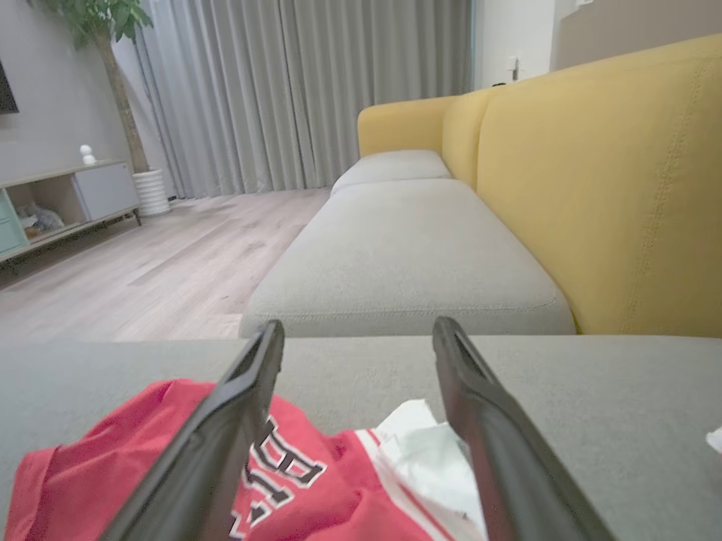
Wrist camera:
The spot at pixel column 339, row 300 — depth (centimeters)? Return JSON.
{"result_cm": 61.5}
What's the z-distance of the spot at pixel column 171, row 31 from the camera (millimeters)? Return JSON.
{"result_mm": 3384}
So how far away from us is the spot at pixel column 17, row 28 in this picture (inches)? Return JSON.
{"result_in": 92.9}
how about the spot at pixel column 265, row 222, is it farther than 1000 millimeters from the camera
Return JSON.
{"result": true}
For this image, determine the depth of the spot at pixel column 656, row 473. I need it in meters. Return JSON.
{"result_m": 0.240}
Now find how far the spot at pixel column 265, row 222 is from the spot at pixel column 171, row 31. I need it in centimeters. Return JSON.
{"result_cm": 220.0}
